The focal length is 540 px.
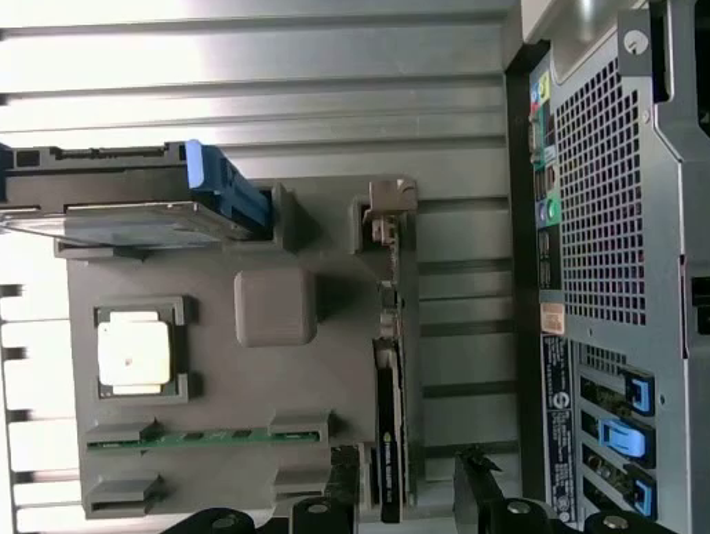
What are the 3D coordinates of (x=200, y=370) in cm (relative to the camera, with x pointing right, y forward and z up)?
(-9.6, 34.2, -6.5)

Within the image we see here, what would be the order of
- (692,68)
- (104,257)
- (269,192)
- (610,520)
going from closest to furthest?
(610,520) → (692,68) → (269,192) → (104,257)

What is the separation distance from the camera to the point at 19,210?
197mm

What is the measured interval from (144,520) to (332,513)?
0.31m

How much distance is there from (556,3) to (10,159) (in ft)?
0.78

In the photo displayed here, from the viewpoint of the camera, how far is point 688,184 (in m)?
0.18

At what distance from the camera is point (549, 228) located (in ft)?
1.01

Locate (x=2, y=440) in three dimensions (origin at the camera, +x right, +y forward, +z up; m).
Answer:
(-0.228, 0.354, -0.113)

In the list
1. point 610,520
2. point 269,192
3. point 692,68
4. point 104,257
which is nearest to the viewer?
point 610,520

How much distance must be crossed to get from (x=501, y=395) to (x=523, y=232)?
106mm

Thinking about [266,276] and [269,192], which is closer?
[266,276]

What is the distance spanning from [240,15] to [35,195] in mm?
213

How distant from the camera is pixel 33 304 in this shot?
1.167 feet

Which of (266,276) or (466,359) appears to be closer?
(266,276)

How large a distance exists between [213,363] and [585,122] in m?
0.25

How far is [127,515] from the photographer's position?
318 millimetres

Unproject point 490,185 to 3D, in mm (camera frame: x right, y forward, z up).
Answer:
(87, 349, 52)

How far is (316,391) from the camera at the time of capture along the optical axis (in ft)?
1.12

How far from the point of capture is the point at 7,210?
19.7 cm

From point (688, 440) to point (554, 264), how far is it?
0.14m

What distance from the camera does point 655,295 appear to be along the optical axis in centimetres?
19.5

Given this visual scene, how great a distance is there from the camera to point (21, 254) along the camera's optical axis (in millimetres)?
357

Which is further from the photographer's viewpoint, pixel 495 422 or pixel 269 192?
pixel 495 422
